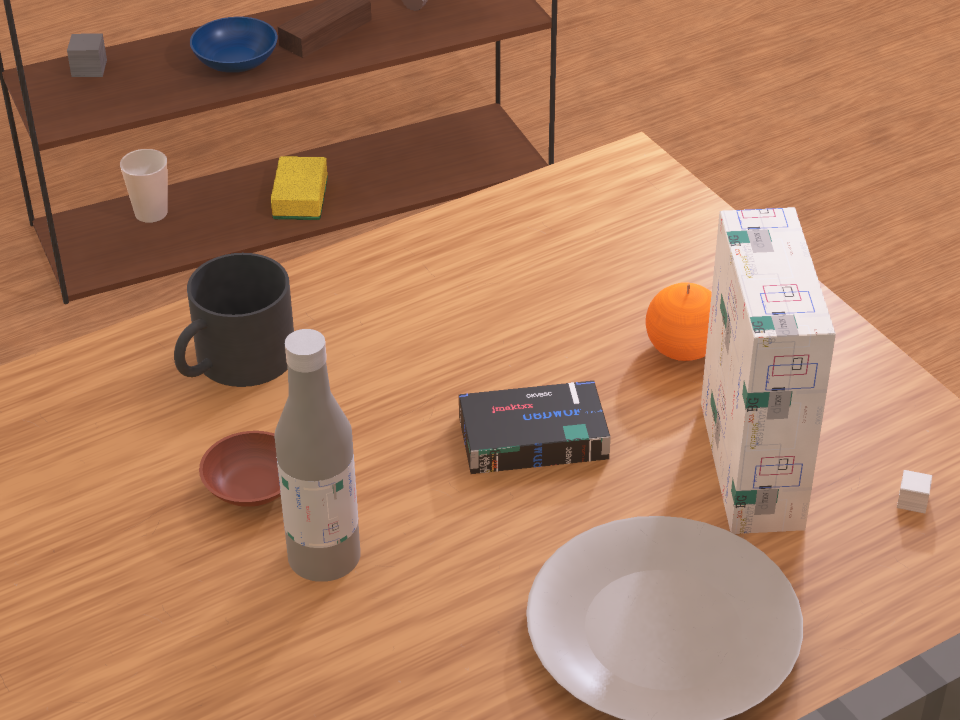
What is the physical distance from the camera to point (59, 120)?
2604 millimetres

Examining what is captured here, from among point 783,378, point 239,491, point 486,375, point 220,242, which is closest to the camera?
point 783,378

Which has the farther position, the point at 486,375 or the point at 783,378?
the point at 486,375

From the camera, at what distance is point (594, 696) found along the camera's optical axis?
55.62 inches

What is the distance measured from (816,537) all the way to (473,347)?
1.228ft

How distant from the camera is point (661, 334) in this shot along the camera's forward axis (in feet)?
5.545

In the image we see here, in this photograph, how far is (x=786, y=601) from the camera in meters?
1.481

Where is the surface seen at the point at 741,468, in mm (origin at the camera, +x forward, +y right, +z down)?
(1509, 210, 87)

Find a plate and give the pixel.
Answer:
[664, 620]

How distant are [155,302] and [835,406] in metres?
1.332

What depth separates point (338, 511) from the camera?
147.7 cm

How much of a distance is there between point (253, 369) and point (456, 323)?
0.662 ft

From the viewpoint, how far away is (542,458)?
1.614 metres

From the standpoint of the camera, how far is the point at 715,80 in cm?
317.5

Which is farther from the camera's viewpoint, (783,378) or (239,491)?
(239,491)

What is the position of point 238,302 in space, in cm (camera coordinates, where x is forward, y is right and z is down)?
(174.9, -22.5, -5.4)

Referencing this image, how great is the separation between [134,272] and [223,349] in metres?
1.145

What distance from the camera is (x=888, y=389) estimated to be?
1.693m

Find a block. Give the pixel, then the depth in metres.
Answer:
(914, 491), 1.563 metres
